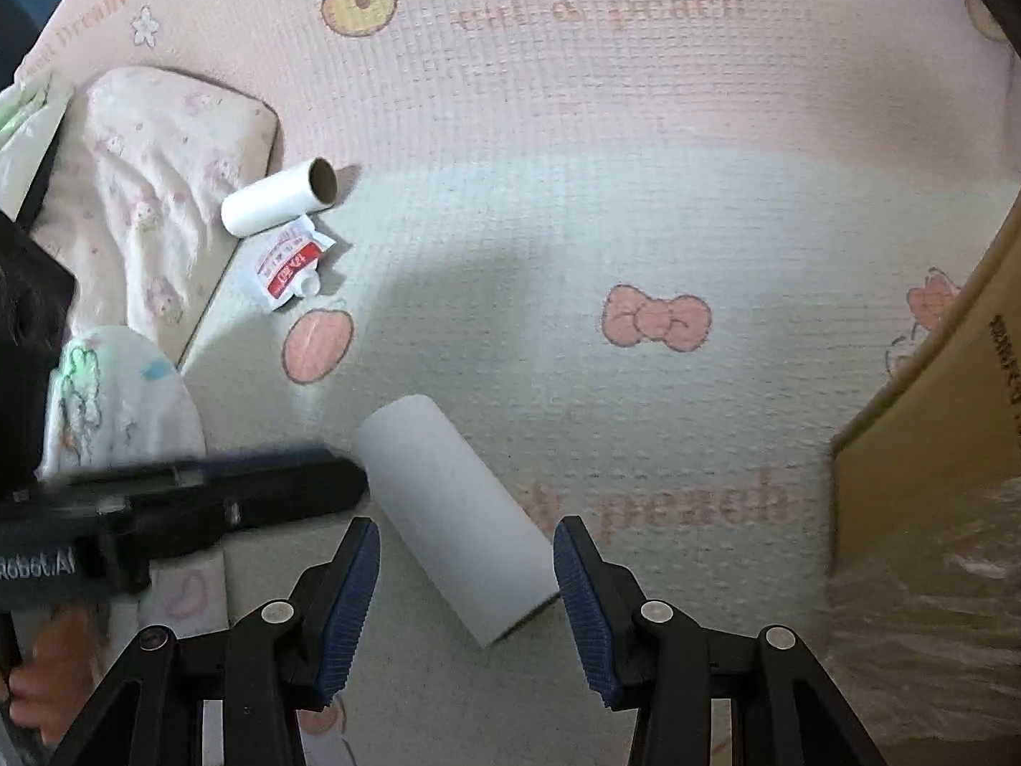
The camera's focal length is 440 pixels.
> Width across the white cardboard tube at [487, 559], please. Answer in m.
Maybe 0.046 meters.
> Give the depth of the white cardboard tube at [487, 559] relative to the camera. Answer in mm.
The white cardboard tube at [487, 559] sits about 160 millimeters away.
